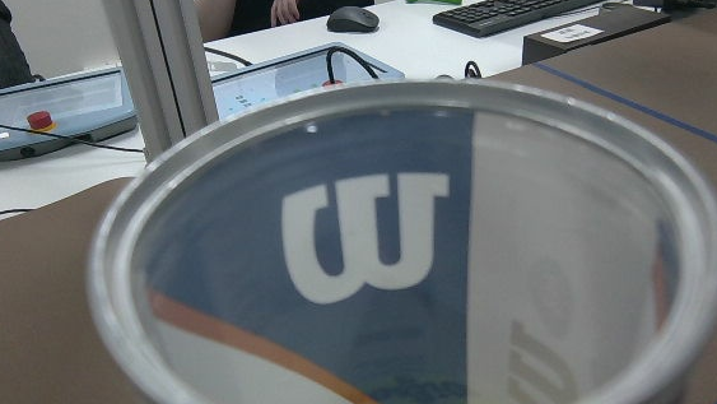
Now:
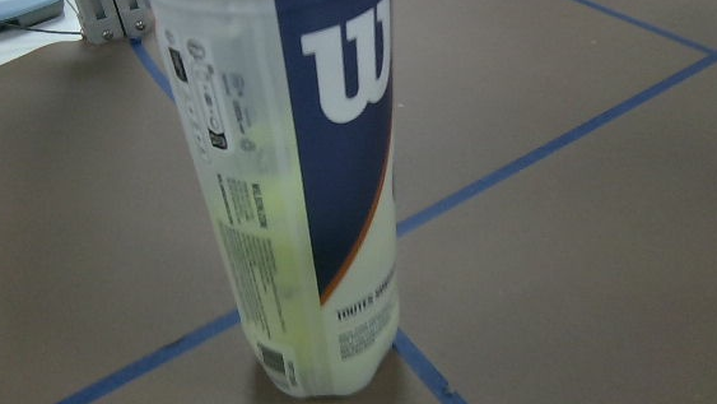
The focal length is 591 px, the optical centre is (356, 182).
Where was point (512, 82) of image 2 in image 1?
hidden
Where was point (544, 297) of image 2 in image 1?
out of view
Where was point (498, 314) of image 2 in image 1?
out of view
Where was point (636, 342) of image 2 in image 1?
out of view
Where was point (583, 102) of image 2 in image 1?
out of view
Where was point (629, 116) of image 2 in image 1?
out of view
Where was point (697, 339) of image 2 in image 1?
out of view
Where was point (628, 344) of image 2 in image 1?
out of view
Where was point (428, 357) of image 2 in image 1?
out of view
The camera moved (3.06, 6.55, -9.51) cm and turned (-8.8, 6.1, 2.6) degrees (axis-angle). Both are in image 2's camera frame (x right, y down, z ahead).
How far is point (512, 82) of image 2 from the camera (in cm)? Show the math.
Match in image 1: hidden, so can't triangulate
Depth by eye ≈ 48.9 cm
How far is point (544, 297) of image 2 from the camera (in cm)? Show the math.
Match in image 1: out of view, so can't triangulate
Depth by eye ≈ 32.2 cm
